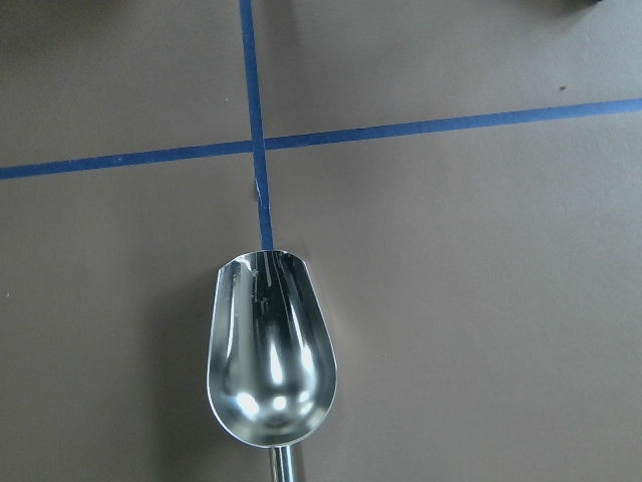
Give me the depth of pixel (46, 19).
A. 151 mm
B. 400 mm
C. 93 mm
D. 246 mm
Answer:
B.
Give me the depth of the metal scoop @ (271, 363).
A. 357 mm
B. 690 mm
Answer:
A.
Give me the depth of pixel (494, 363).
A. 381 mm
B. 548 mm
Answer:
A.
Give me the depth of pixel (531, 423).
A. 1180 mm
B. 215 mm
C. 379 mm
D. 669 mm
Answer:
C.
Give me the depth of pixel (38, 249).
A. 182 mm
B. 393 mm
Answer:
B.
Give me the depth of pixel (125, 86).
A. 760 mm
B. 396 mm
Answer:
B.
